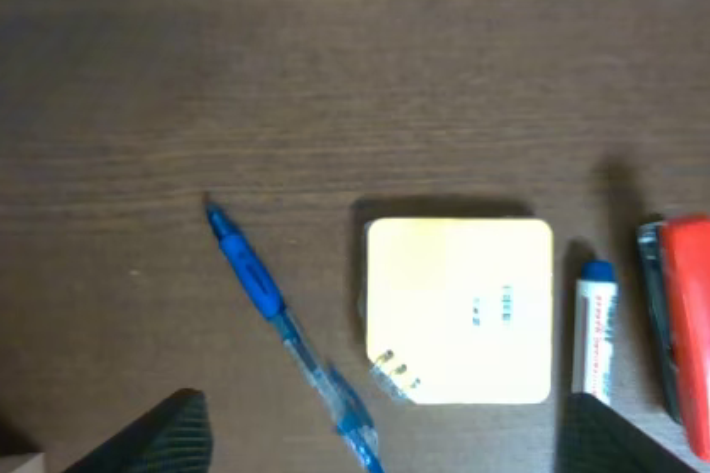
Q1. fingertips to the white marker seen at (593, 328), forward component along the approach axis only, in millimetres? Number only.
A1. 125

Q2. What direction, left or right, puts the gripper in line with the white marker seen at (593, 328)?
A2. right

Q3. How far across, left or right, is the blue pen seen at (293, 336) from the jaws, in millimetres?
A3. left by 43

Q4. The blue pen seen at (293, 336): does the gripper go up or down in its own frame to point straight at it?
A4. down

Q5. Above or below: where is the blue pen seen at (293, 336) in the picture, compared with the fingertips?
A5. above

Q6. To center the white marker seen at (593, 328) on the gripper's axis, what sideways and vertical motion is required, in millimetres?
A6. right by 89 and down by 73

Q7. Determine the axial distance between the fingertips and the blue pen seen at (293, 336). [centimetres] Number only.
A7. 13.1

